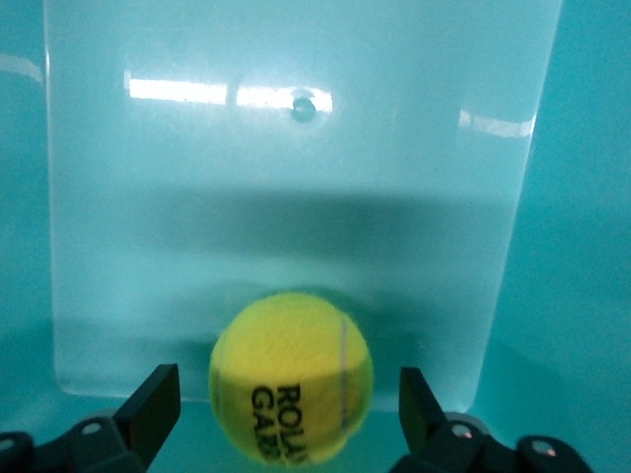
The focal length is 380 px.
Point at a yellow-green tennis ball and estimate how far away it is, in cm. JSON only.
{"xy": [292, 364], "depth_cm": 14.0}
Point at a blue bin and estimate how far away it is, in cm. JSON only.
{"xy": [408, 162], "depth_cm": 18.0}
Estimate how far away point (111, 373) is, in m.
0.191
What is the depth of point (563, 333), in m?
0.155
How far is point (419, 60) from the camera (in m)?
0.170
